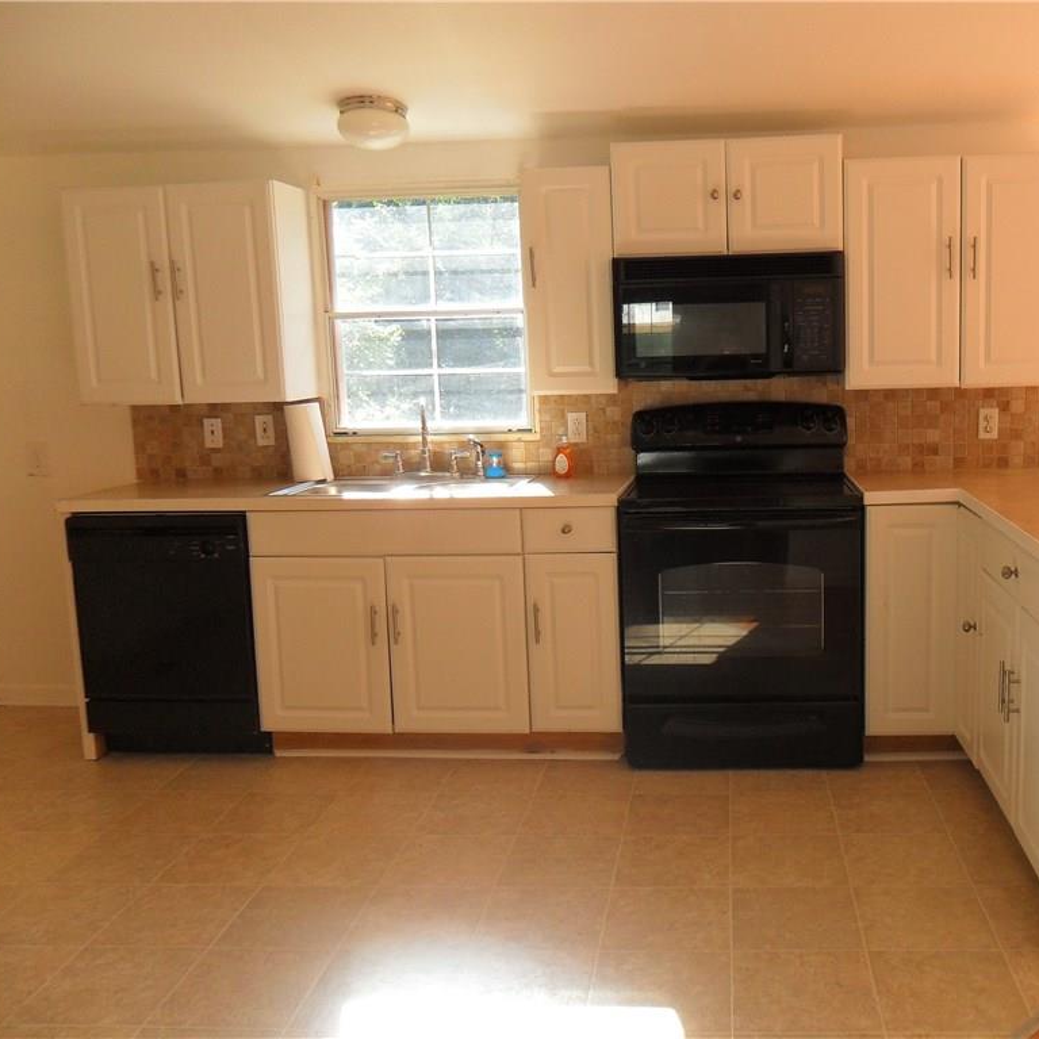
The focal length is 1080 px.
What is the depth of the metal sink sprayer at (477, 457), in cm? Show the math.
Opposite edges: (473, 436), (482, 478)
Actual size ≈ 15.8 cm
Size in the image = √((482 - 473)² + (478 - 436)²) = 43 px
Depth = focal length · actual size / size in the image = 1080 · 15.8 / 43 = 396.8 cm
